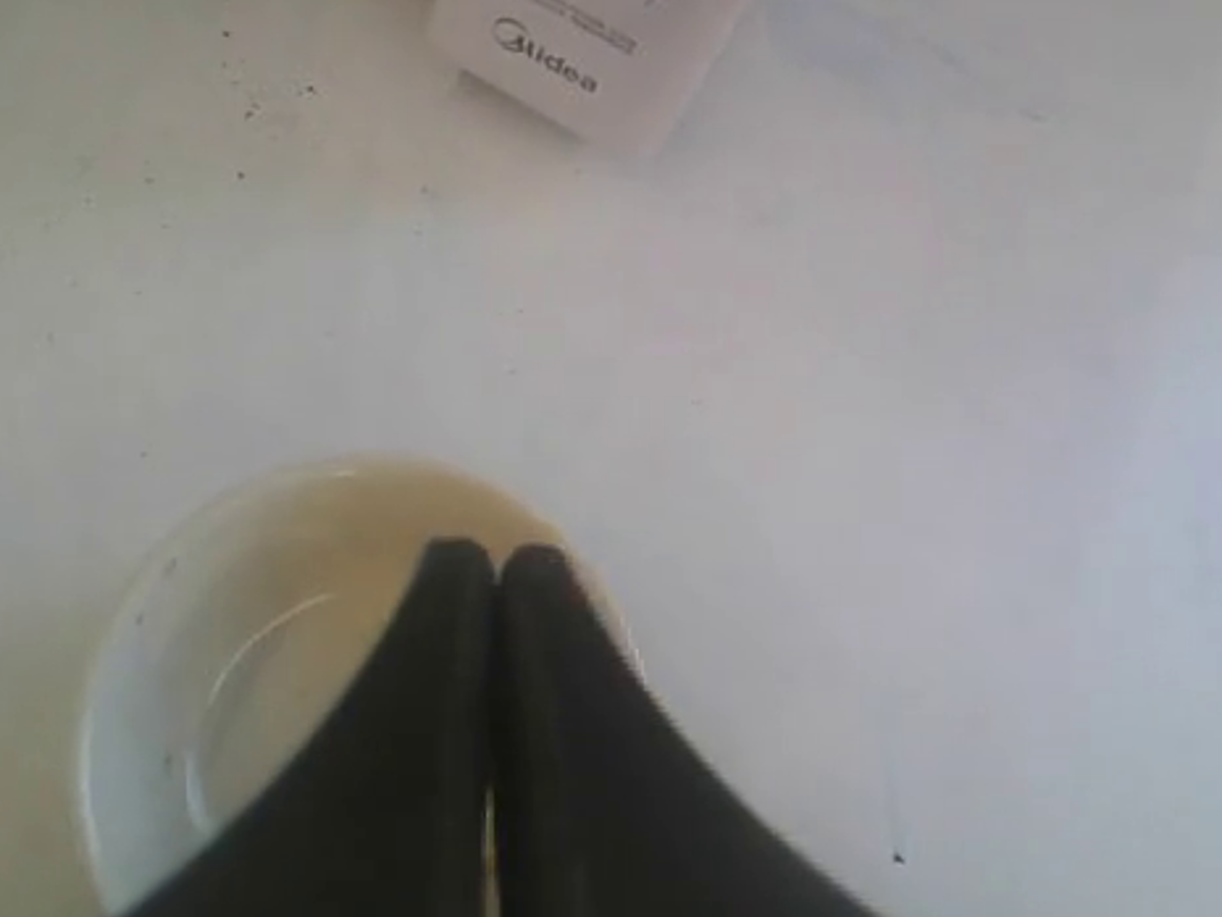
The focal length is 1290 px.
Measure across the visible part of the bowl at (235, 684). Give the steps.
True size ≈ 11.1 cm
Opposite edges: (75, 788), (442, 469)
Apparent size = √((442 − 75)² + (788 − 469)²) = 486 px
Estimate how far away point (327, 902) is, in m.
0.07
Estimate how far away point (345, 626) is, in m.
0.34
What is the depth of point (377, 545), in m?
0.34
